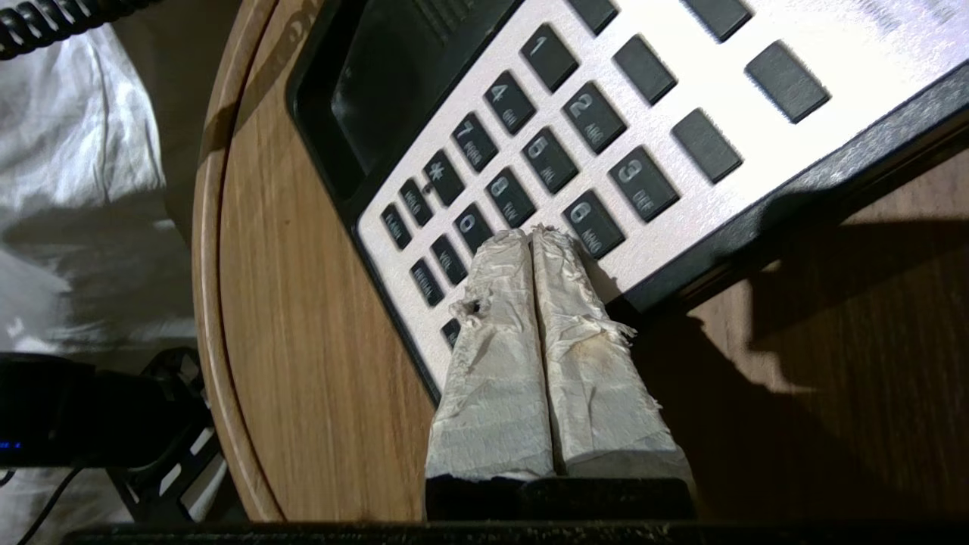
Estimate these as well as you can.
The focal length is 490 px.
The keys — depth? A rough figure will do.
13 centimeters
